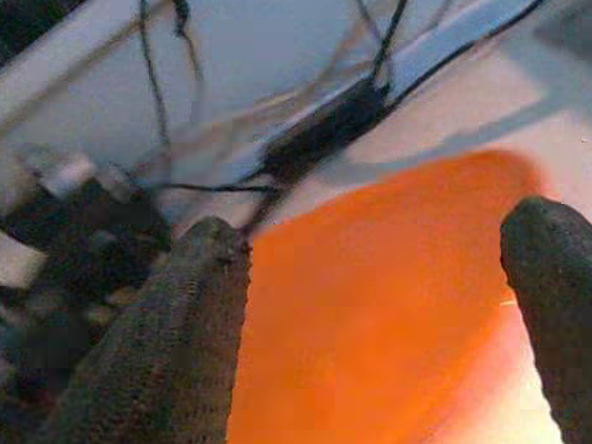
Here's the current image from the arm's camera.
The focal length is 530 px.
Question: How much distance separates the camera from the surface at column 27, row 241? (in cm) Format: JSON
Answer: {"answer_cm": 50.0}

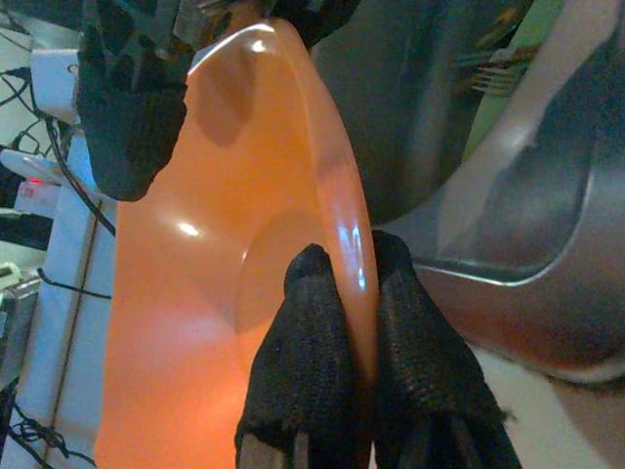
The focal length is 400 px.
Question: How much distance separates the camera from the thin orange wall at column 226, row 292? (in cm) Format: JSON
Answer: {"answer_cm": 21.4}

